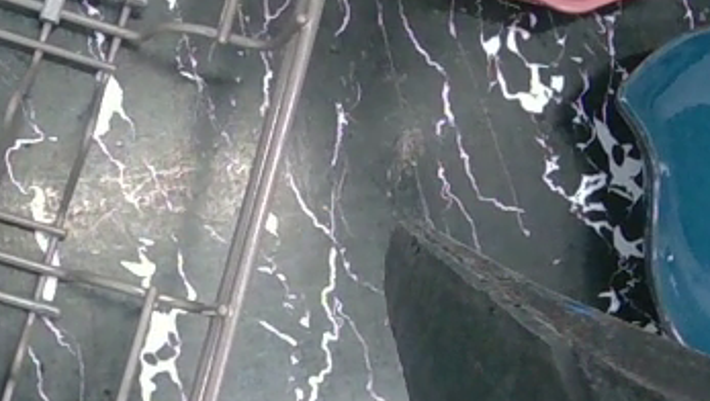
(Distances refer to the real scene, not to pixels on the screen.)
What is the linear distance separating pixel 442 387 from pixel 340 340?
0.816 ft

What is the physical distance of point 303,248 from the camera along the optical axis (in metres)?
0.375

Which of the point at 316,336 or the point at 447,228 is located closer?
the point at 316,336

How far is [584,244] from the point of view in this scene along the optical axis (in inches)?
16.52

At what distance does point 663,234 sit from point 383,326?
0.120 m

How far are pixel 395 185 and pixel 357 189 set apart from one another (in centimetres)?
1.7

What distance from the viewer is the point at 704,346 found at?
40.2 cm

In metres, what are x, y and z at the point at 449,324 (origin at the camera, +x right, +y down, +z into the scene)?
(0.012, 0.017, 0.127)

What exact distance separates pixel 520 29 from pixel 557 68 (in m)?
0.024

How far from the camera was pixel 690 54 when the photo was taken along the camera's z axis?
0.413 m

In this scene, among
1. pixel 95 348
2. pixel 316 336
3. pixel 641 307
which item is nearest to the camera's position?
pixel 95 348

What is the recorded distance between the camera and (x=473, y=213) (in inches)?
15.87

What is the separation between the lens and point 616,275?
42.3 centimetres

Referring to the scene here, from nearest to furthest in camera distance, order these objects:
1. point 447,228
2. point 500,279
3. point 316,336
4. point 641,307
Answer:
point 500,279 < point 316,336 < point 447,228 < point 641,307

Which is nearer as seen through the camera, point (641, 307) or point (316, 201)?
point (316, 201)

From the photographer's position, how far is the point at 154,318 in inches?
13.80

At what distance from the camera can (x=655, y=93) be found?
406 mm

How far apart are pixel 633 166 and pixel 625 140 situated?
1.2 centimetres

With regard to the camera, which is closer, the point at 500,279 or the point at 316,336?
the point at 500,279

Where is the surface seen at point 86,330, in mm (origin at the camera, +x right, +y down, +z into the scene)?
(-105, 52, 341)

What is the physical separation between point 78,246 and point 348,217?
11.4 cm

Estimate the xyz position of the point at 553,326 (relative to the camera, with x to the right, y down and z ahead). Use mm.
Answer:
(21, 13, 105)

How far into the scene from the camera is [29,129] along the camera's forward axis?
0.340 metres
